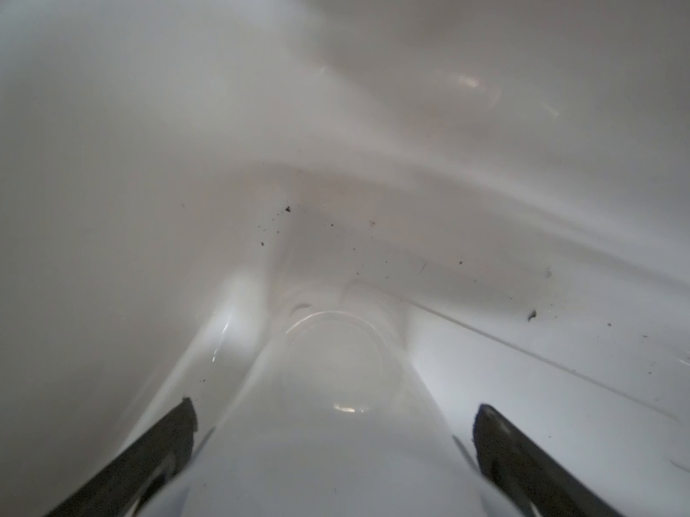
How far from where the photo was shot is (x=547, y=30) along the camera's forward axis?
13.1cm

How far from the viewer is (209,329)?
0.137 m

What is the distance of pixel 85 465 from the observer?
0.462 feet

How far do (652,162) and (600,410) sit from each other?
0.110 meters

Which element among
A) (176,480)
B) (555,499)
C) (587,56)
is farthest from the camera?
(587,56)

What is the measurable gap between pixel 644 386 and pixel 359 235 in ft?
0.498

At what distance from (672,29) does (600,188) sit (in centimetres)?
7.0

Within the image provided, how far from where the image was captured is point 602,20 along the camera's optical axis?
13.2 centimetres

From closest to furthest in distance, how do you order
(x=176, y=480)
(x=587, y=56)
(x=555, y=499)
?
(x=555, y=499) → (x=176, y=480) → (x=587, y=56)

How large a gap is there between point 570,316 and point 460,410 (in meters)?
0.065

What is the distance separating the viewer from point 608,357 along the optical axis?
14.2 cm

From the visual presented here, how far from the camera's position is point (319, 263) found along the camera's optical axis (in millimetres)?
135

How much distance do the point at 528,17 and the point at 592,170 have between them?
0.070 m

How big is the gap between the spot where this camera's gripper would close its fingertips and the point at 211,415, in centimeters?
7.8

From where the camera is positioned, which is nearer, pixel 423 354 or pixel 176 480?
pixel 176 480

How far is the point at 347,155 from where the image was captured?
13.3 cm

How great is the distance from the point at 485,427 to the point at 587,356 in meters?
0.087

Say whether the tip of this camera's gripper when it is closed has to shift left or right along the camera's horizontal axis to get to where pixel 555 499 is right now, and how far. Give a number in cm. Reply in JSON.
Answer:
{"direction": "right", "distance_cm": 4.9}

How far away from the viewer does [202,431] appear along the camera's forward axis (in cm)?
14.0

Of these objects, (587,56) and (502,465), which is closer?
(502,465)

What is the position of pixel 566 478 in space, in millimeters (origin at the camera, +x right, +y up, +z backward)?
(49, -46, -67)

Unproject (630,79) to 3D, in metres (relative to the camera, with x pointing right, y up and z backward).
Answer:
(0.125, 0.074, -0.133)

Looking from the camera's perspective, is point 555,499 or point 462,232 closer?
point 555,499

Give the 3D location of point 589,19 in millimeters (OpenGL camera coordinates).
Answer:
(106, 98, -131)

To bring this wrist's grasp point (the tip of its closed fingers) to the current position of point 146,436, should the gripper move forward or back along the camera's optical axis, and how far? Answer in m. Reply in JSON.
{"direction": "back", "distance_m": 0.018}

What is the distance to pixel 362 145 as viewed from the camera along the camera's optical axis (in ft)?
0.436

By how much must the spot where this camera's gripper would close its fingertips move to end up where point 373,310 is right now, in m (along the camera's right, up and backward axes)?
(0.018, 0.028, -0.042)
